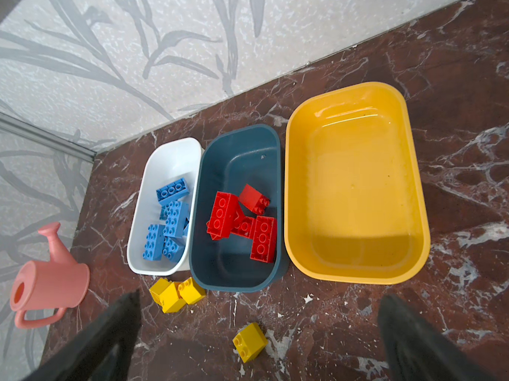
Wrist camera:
need width of the yellow lego at column 250, row 342
(Unit: centimetres) Just the number.
4.2
Which object has the greater depth, the white tub at column 173, row 161 or the yellow lego at column 250, row 342?
white tub
What's the depth of the yellow tub at column 357, row 237 in this frame? (Unit: centimetres) Just the number.
35.0
What's the spatial distance between the yellow tub at column 357, row 237 and the yellow lego at column 250, row 342? (Unit: centimetres) Just the number.
20.5
